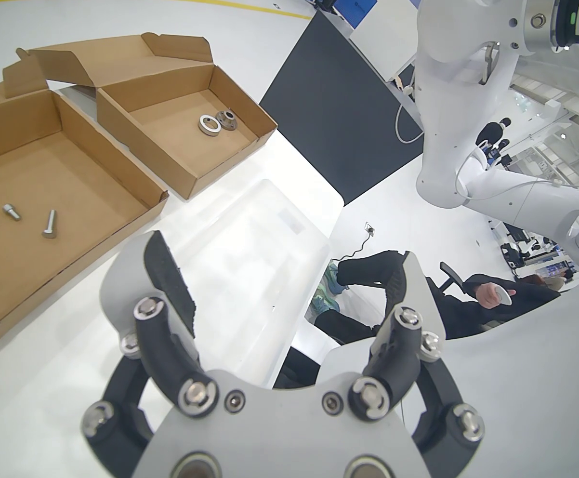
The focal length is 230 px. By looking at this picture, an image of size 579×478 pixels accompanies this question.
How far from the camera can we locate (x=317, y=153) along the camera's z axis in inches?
48.74

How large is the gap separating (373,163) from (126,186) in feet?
3.573

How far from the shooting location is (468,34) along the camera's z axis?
20.8 centimetres

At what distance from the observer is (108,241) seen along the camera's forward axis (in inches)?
10.72

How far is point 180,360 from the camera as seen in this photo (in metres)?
0.064

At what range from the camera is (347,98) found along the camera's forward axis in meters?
1.020

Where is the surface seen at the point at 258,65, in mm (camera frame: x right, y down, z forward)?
(-327, -1858, 2416)

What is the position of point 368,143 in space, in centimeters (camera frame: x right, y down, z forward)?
(37.8, -45.4, 110.3)

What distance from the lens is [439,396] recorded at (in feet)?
0.227

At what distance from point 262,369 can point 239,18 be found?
362.7 cm

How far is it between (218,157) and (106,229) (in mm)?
275

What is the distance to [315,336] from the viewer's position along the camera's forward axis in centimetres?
88.8

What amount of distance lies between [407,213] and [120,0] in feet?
11.837

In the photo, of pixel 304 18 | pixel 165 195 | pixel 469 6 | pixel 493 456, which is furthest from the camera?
pixel 304 18

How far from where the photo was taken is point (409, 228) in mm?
2995

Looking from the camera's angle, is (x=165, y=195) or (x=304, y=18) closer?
(x=165, y=195)

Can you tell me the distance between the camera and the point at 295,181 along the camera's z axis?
64.9cm

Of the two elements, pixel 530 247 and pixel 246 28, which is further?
pixel 530 247

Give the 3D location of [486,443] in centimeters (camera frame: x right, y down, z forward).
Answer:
(21.9, 22.6, 22.9)

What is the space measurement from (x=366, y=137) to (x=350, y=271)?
0.733 m

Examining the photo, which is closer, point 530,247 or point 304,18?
point 304,18

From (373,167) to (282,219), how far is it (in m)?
0.880

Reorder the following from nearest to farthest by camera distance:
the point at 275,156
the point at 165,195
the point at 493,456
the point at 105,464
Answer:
the point at 105,464 < the point at 493,456 < the point at 165,195 < the point at 275,156
